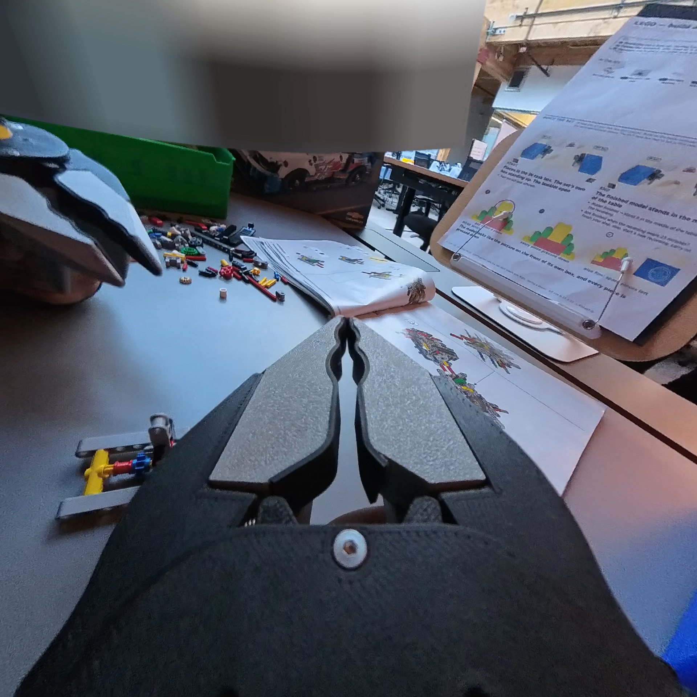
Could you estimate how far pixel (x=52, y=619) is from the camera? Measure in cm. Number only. 11.4
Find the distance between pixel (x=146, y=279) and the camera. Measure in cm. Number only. 32.5
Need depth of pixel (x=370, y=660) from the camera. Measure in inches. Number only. 1.5
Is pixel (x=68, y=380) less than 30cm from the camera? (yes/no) Yes.
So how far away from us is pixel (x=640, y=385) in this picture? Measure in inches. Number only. 16.4
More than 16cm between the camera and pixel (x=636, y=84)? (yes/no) Yes.
